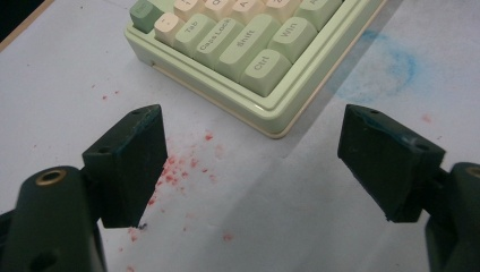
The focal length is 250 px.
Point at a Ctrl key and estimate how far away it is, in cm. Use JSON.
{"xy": [267, 69], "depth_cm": 11.9}
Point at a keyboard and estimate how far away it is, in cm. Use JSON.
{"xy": [254, 52], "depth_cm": 12.9}
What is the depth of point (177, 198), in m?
0.14
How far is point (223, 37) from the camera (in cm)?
13.7
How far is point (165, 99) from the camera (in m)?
0.18
